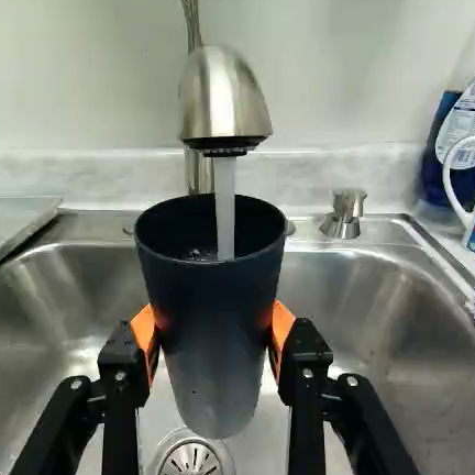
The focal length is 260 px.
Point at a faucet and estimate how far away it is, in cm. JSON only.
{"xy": [227, 122], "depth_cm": 12.8}
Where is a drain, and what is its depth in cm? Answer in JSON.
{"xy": [192, 471], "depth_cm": 35.3}
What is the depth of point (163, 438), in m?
0.378
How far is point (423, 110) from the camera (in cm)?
37.5
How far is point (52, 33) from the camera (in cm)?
37.0
